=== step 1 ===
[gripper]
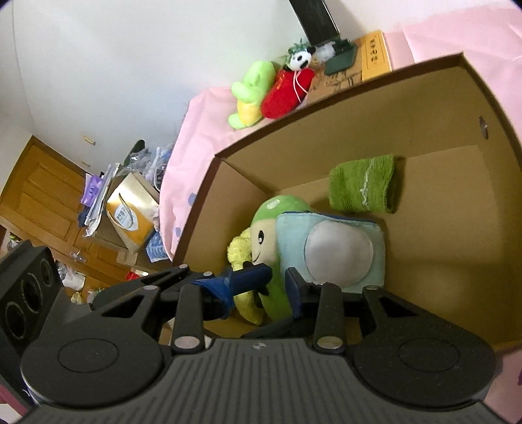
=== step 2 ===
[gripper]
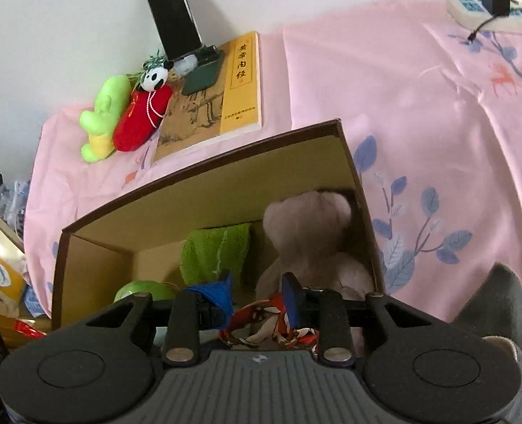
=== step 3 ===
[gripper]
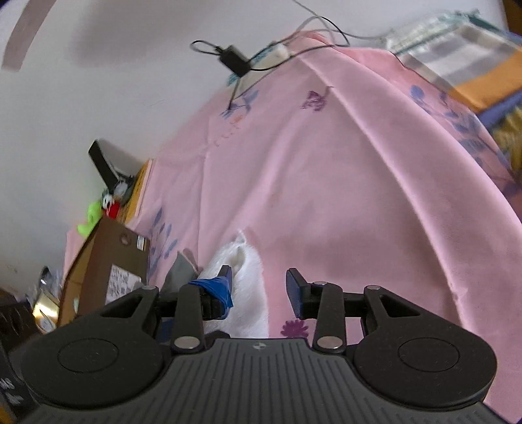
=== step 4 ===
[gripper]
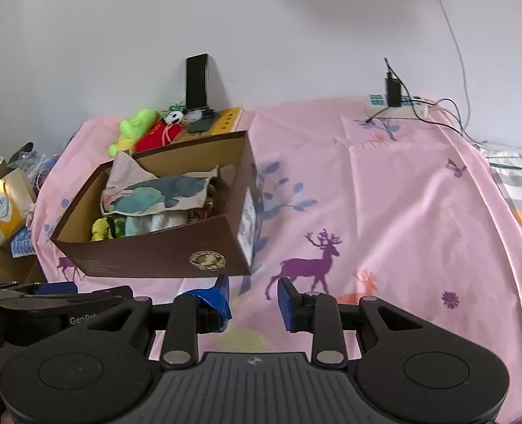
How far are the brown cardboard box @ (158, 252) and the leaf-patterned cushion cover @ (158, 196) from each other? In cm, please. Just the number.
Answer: 10.0
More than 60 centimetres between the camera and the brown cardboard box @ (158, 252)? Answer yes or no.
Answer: no
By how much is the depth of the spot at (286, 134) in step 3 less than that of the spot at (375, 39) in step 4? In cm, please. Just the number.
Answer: 22.6
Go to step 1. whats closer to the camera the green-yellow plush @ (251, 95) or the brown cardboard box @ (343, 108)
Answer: brown cardboard box
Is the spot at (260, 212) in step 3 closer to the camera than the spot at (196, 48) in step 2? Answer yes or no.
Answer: yes
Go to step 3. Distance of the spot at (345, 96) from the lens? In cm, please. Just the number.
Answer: 26.1
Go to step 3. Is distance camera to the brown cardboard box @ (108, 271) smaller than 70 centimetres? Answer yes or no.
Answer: yes
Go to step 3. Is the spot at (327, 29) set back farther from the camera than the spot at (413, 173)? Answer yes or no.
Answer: yes
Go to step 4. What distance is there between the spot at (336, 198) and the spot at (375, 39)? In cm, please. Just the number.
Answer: 48.7
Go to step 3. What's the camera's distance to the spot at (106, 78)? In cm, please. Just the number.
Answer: 48.6
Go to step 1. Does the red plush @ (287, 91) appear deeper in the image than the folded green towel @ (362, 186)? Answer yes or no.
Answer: yes
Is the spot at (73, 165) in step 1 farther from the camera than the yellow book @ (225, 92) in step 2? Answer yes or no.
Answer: yes
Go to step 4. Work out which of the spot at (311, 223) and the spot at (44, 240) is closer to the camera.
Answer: spot at (311, 223)
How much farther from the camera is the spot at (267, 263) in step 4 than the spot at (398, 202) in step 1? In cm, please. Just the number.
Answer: 12.5
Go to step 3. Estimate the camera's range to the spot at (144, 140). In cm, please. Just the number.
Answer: 65.8
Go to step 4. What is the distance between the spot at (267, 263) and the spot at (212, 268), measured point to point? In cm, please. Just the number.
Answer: 7.4
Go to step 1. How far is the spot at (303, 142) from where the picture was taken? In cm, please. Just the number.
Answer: 26.2
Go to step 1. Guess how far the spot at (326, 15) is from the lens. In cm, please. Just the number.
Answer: 33.7
